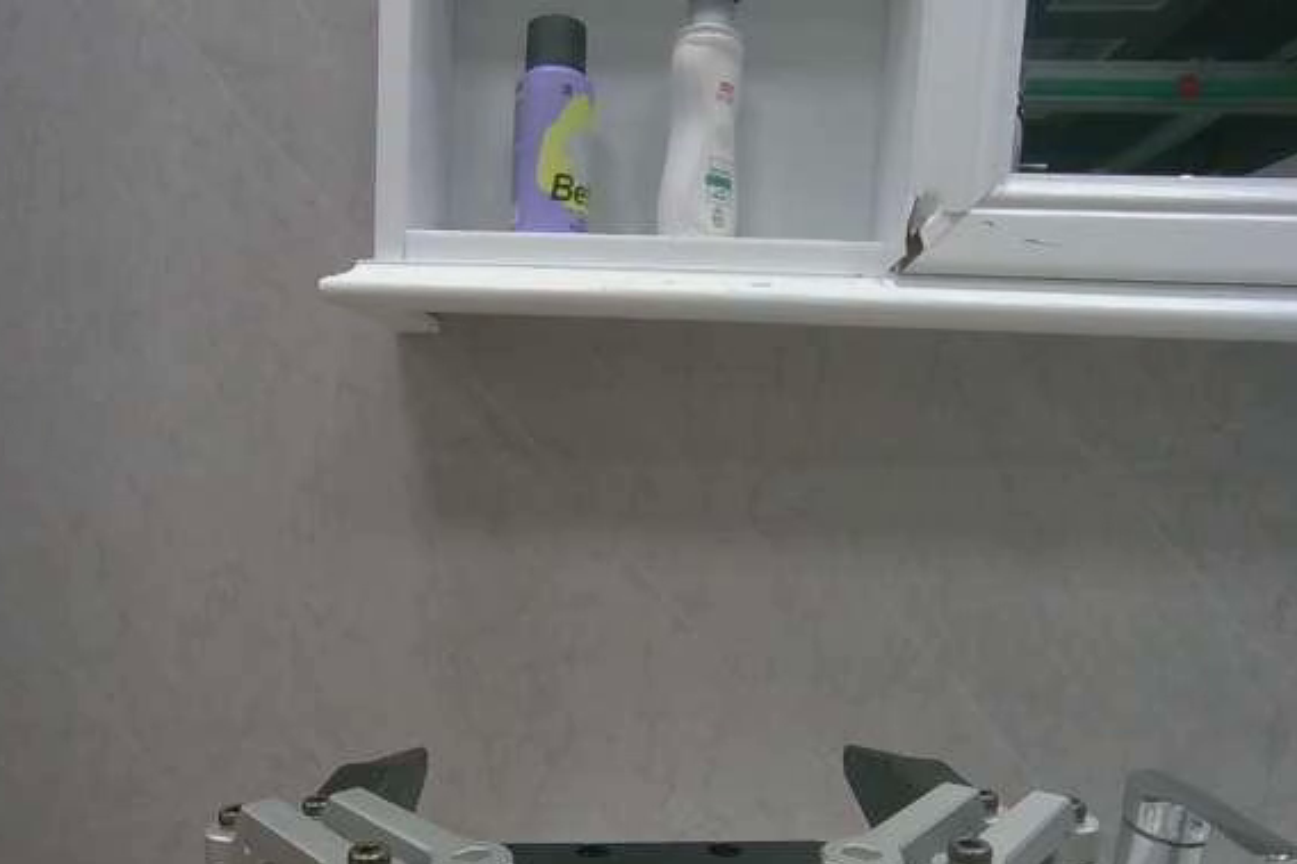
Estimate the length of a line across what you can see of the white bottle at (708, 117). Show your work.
Real span: about 3.5 cm
Opposite edges: (673, 116), (735, 118)
Span in the image = sqrt((735 - 673)^2 + (118 - 116)^2) = 62 px
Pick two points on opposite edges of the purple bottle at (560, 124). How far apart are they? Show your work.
Real span: about 4.5 cm
Opposite edges: (515, 122), (592, 126)
Span in the image = sqrt((592 - 515)^2 + (126 - 122)^2) = 77 px
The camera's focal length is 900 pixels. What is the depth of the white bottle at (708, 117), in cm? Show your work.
Depth = focal length * real span / span in the image = 900 * 3.5 / 62 = 50.8 cm
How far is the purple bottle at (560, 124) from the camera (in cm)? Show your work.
Depth = focal length * real span / span in the image = 900 * 4.5 / 77 = 52.6 cm
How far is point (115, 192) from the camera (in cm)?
59.5
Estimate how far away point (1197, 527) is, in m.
0.56
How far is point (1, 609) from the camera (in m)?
0.64
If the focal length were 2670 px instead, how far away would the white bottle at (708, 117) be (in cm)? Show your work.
Depth = focal length * real span / span in the image = 2670 * 3.5 / 62 = 150.7 cm
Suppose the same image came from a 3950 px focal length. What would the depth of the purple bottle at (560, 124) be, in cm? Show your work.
Depth = focal length * real span / span in the image = 3950 * 4.5 / 77 = 230.8 cm
